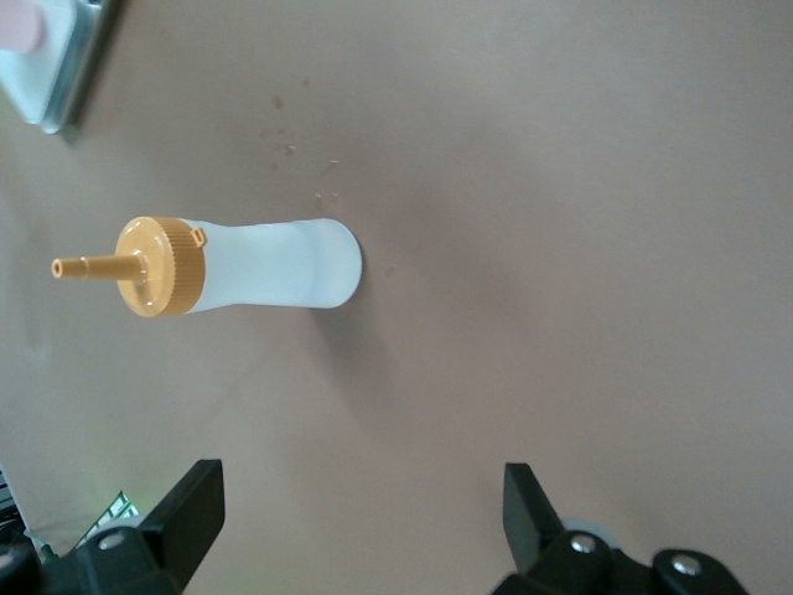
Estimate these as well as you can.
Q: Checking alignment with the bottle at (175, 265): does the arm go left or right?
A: I'd say left.
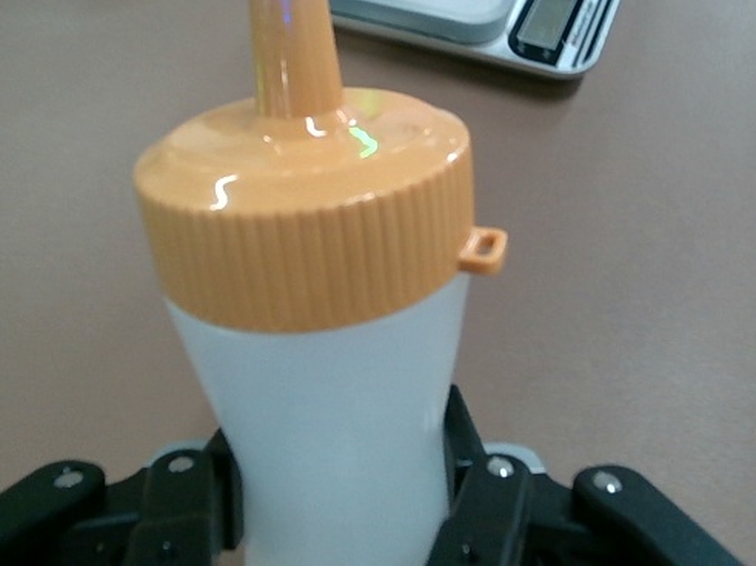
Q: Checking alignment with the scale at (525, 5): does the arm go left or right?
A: I'd say right.
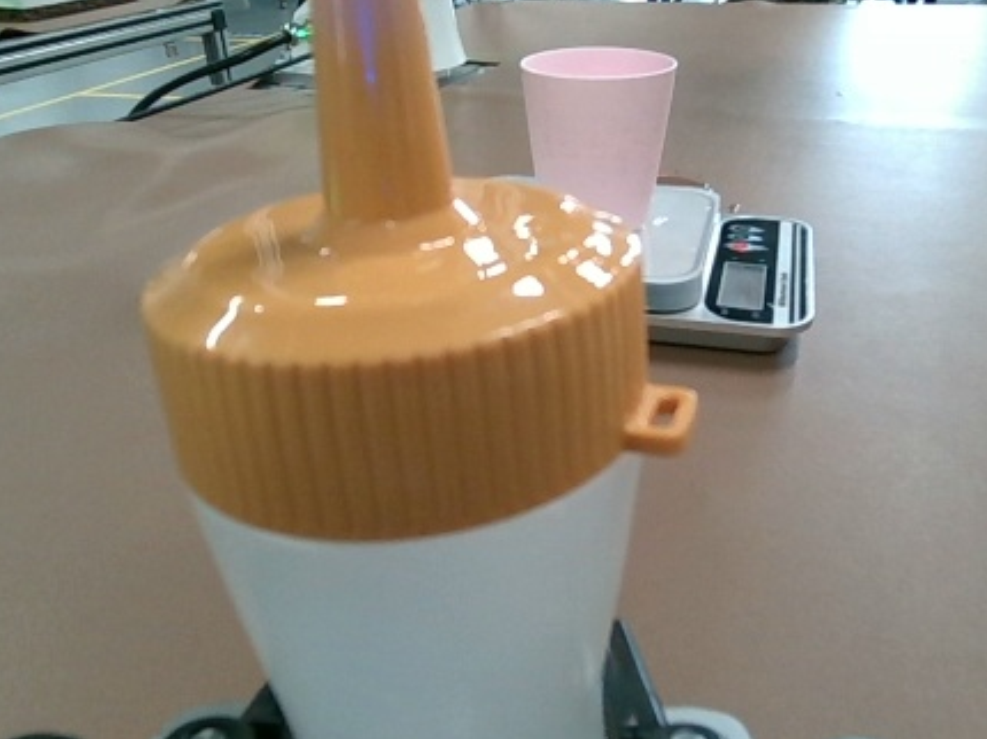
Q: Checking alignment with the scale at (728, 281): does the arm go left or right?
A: I'd say right.
